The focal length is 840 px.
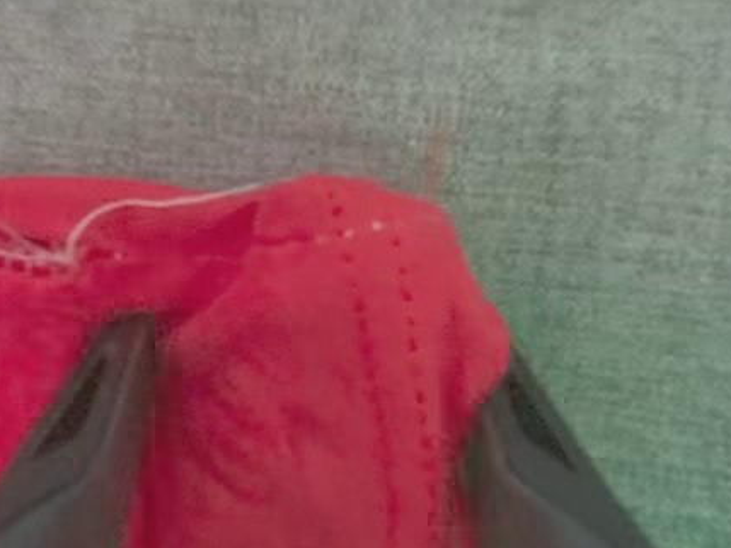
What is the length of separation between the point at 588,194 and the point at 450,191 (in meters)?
0.01

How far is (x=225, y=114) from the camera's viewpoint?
3.65 inches

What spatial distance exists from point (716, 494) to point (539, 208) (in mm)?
37

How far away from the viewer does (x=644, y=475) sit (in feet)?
0.32

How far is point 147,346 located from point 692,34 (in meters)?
0.07

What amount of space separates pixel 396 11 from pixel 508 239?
28mm

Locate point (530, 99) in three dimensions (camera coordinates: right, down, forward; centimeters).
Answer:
(1.8, -1.9, 9.4)

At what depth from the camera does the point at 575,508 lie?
8.0 cm

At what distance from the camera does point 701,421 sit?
0.10m

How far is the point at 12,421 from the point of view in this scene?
0.316 feet

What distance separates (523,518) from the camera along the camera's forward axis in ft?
0.27

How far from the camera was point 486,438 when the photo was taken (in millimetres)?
87

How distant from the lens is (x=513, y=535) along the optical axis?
0.08 meters

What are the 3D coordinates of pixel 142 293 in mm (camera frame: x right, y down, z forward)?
(-25, 2, 94)

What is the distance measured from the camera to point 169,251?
0.304 feet

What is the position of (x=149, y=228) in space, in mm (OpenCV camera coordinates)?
(-24, -5, 92)

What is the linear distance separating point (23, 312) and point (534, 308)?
5.8 centimetres

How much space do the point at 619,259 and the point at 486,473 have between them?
28 millimetres
